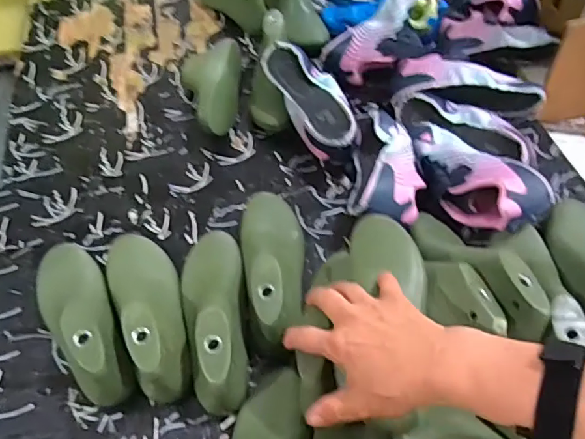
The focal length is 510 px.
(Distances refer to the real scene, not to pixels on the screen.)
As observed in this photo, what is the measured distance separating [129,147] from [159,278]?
275 millimetres

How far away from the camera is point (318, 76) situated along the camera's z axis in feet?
2.398

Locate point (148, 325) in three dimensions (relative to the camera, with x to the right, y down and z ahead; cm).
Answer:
(-13.9, 10.2, 48.5)

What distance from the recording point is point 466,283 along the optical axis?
469mm

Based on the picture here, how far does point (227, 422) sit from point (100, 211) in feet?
1.121

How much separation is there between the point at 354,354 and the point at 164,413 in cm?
24.4

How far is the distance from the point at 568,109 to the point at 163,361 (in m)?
0.673

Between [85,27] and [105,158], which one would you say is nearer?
[105,158]

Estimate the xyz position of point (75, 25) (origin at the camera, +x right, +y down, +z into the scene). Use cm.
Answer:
(-41.3, -36.9, 96.3)

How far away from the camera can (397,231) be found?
1.670 ft

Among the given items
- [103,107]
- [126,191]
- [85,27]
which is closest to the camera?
[126,191]

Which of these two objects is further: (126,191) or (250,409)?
(126,191)

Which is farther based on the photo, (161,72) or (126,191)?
(161,72)

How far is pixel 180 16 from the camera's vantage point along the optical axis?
970mm

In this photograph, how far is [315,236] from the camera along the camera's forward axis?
641 millimetres

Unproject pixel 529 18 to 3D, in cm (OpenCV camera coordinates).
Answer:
(40.0, -33.9, 85.4)

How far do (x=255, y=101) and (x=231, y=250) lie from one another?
0.932 feet

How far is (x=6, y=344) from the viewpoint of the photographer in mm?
569

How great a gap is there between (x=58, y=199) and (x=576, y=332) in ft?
2.103

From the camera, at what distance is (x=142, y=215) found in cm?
67.4

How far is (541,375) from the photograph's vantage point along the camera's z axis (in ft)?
0.958

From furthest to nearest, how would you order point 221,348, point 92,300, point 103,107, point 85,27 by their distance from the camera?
point 85,27
point 103,107
point 92,300
point 221,348

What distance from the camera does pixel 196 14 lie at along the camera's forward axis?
0.966 metres
